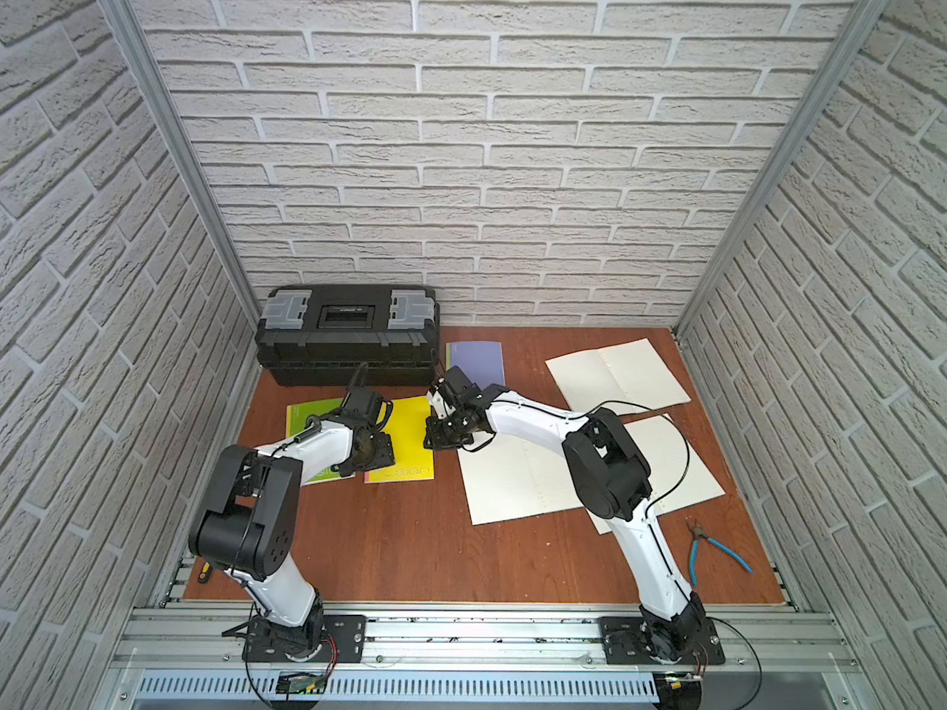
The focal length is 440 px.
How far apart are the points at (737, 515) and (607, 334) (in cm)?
53.0
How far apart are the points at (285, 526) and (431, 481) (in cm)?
48.6
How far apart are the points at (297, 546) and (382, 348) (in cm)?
43.4
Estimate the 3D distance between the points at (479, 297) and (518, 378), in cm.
25.1
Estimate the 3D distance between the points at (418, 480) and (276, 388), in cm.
43.2
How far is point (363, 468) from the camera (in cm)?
86.2
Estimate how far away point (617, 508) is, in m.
0.58
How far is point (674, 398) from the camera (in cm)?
108.6
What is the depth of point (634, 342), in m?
1.20
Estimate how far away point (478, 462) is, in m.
0.97
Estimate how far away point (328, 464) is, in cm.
63.7
